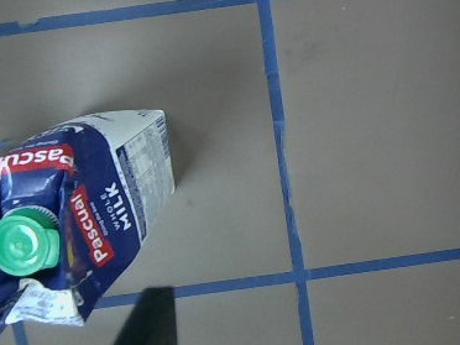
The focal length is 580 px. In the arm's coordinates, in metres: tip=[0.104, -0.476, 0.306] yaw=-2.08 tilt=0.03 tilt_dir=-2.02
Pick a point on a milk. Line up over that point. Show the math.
Milk: pixel (73, 219)
Going straight down, the gripper lands at: (309, 118)
Error right in the picture: about -0.127 m
Error up in the picture: about -0.021 m
Picture right, in the arm's axes = (cos(yaw), sin(yaw)) = (cos(-2.08), sin(-2.08)) = (-0.487, -0.873)
Picture up, in the arm's axes = (-sin(yaw), cos(yaw)) = (0.873, -0.487)
Move = error right * picture right + error up * picture up = -0.127 * (-0.487, -0.873) + (-0.021) * (0.873, -0.487) = (0.044, 0.121) m
New position = tip + move = (0.104, -0.476) + (0.044, 0.121) = (0.148, -0.355) m
Length of the move = sqrt(0.044^2 + 0.121^2) = 0.129 m
Lined up to begin with (within 0.02 m)? 0.129 >= 0.02, so no
